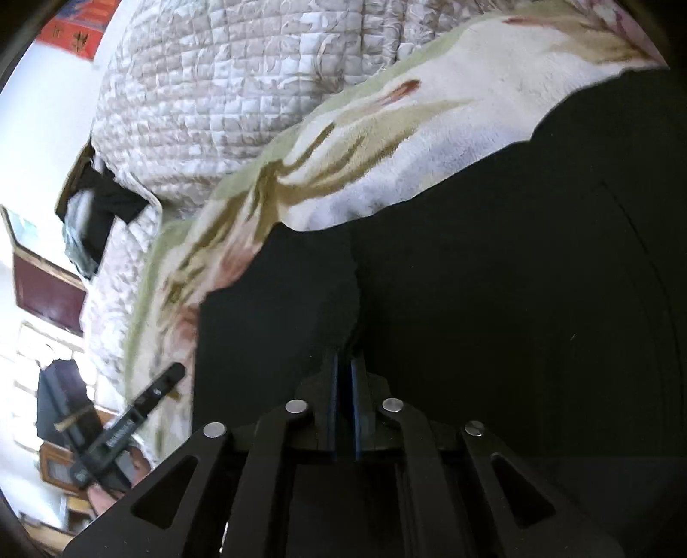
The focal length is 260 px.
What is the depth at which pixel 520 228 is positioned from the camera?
0.291ft

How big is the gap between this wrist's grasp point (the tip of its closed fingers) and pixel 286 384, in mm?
41

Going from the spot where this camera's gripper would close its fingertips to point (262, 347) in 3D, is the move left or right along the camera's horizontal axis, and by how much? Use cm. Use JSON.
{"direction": "left", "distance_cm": 5.4}

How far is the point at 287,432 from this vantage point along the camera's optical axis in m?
0.067

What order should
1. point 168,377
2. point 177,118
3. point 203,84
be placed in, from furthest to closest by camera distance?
point 177,118
point 203,84
point 168,377

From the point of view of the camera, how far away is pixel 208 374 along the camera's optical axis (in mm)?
198

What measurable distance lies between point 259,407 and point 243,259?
0.546 feet

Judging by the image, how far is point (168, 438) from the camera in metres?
0.250

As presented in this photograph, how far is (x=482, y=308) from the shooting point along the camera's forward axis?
9.3cm

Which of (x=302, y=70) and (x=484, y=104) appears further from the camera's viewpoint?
(x=302, y=70)

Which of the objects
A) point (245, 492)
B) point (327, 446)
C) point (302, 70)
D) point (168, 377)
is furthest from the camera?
point (302, 70)

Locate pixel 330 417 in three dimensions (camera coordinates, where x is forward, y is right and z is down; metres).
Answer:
(0.076, -0.004, 0.041)

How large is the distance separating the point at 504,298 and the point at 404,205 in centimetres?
7.2

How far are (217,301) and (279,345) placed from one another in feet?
0.352

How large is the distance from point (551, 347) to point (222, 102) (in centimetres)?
50.0

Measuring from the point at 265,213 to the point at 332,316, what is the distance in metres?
0.206

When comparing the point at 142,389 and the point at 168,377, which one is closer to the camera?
the point at 168,377

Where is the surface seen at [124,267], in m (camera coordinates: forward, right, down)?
(0.432, -0.476, -0.045)

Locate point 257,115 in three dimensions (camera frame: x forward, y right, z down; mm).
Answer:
(342, -134, -275)

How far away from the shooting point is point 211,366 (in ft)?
0.652

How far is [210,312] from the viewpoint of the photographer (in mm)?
230

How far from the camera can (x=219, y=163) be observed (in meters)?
0.423

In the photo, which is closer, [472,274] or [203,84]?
[472,274]

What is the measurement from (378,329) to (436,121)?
5.54 inches

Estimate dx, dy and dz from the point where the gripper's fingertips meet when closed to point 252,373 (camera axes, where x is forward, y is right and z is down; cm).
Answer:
(3.7, -6.2, 2.2)

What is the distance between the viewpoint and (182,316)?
0.331 metres

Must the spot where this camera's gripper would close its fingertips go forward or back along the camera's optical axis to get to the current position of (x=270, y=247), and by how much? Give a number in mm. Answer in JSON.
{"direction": "forward", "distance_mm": 74}
